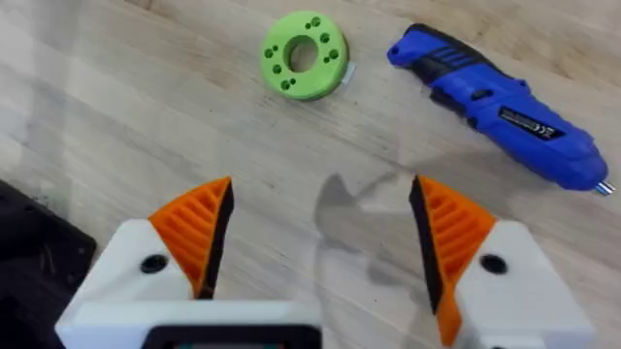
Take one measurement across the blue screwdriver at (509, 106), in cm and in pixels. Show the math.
Real size ≈ 5.4 cm
Edges: (488, 137), (526, 84)
Apparent size = √((526 − 488)² + (137 − 84)²) = 65 px
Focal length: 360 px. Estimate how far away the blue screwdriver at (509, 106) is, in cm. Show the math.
Depth = focal length × real size ÷ apparent size = 360 × 5.4 ÷ 65 = 29.9 cm
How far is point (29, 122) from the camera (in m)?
0.48
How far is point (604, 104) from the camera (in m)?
0.31
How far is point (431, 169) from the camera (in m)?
0.34
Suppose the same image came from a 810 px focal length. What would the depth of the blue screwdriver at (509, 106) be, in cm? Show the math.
Depth = focal length × real size ÷ apparent size = 810 × 5.4 ÷ 65 = 67.3 cm
